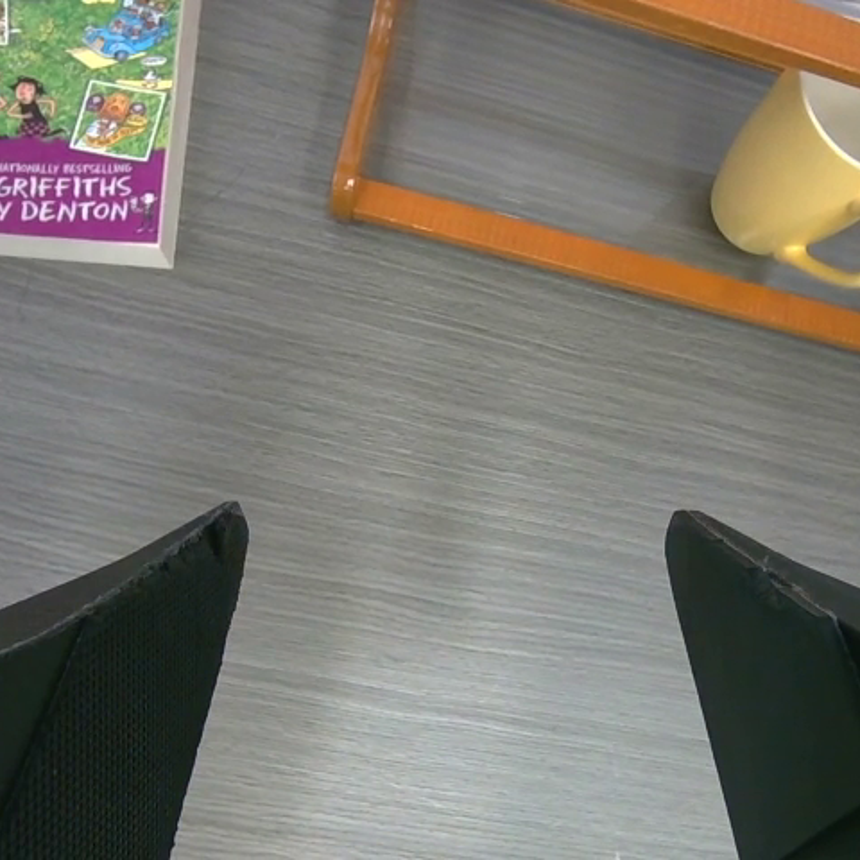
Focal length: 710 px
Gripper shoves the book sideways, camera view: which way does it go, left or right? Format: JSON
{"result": "left"}
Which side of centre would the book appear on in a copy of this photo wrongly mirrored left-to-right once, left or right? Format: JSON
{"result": "right"}
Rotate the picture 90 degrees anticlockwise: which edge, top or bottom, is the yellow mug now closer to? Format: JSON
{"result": "top"}
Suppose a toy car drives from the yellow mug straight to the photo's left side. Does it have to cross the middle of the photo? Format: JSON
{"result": "yes"}
